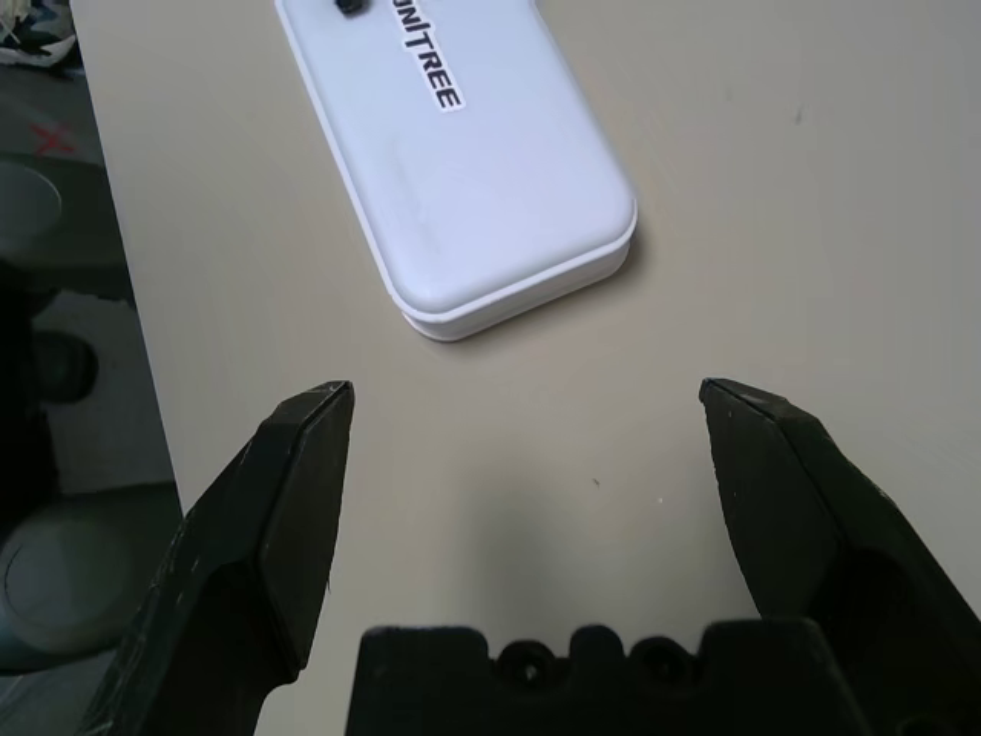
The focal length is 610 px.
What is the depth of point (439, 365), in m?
0.207
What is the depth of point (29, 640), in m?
0.303
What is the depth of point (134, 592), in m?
0.336
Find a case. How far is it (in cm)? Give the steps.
Pixel: (462, 152)
Endpoints: (344, 179), (576, 86)
Size in pixels = sqrt((576 - 344)^2 + (179 - 86)^2) = 250 px
Real size ≈ 8.9 cm
Distance = focal length * real size / size in pixels = 610 * 8.9 / 250 = 21.7 cm
